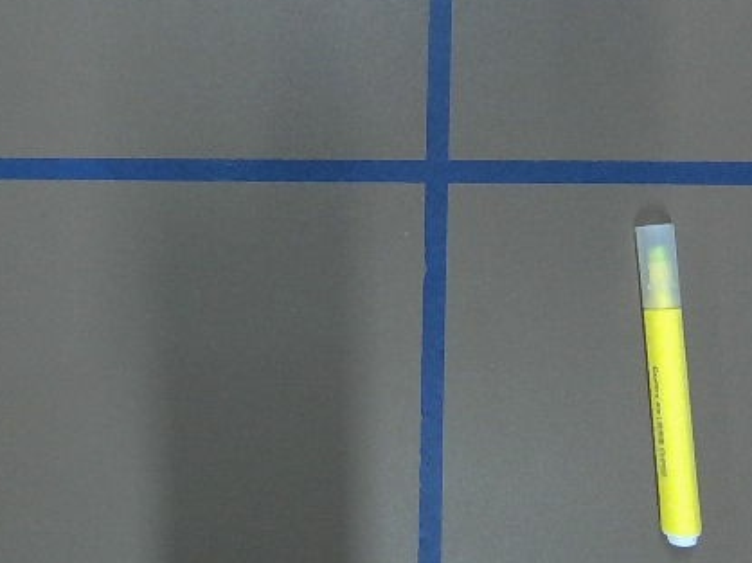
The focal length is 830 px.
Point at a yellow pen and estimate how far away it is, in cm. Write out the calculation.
Position in the image: (666, 389)
Endpoints: (655, 219), (682, 546)
Size in pixels = √((682 - 655)² + (546 - 219)²) = 328 px
Actual size ≈ 13.5 cm
Depth = focal length · actual size / size in pixels = 830 · 13.5 / 328 = 34.2 cm
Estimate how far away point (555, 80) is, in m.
0.365
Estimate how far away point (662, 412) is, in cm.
34.7
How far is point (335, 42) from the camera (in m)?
0.374
